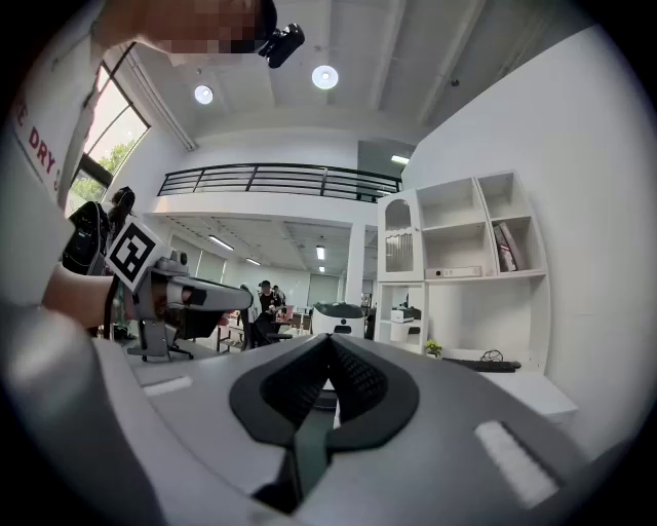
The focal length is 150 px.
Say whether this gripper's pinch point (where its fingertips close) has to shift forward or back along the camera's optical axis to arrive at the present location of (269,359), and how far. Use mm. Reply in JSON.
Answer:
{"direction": "back", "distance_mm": 39}

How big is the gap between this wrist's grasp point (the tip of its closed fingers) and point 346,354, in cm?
2.7

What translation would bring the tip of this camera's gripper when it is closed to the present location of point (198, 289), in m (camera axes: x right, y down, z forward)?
(-0.133, -0.022, 0.027)

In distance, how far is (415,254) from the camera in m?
0.869

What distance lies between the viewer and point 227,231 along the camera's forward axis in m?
4.008

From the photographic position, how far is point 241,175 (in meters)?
2.973

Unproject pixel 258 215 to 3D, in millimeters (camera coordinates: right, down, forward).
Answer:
(-1305, -800, 2595)

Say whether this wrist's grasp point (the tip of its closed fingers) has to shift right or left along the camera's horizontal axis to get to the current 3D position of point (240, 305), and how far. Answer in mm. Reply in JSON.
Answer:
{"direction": "left", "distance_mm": 91}

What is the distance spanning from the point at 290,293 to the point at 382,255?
5763 mm

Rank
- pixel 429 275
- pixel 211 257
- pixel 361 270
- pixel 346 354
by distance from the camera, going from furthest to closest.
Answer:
pixel 211 257
pixel 361 270
pixel 429 275
pixel 346 354

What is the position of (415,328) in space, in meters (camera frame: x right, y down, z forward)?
(0.905, 0.735, 1.458)

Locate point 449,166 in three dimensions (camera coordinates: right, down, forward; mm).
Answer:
(1374, -1073, 1377)

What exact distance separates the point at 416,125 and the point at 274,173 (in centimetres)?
358.8

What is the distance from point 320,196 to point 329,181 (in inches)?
23.77

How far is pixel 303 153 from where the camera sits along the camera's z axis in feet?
10.298

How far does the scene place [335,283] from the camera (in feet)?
20.289

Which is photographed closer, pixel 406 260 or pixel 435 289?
pixel 406 260

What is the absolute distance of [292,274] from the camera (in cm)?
632.9

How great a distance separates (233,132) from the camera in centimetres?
319.3

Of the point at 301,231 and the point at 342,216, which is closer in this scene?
the point at 342,216

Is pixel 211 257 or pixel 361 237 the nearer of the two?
pixel 361 237

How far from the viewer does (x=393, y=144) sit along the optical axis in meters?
3.250

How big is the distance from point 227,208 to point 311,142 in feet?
8.116

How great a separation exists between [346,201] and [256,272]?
17.716ft

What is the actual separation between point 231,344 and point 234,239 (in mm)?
3422

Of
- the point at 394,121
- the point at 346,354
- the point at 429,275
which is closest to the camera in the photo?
the point at 346,354

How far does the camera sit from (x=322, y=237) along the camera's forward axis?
150.89 inches
